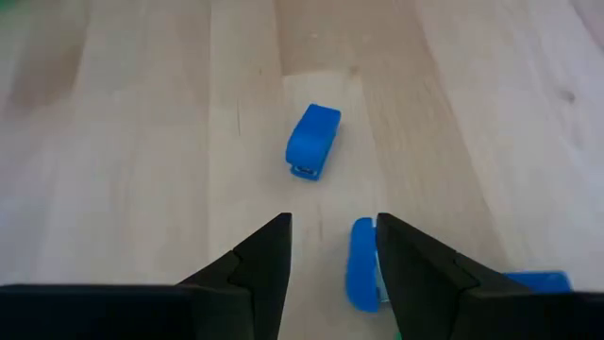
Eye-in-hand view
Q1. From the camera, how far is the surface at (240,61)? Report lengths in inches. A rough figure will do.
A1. Somewhere near 8 inches.

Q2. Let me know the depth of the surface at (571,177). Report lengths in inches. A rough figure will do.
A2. I'd estimate 6 inches.

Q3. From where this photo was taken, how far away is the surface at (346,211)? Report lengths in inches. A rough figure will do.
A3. The depth is 6 inches.

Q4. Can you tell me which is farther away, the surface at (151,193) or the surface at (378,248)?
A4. The surface at (151,193).

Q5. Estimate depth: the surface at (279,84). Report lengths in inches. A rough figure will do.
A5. I'd say 7 inches.

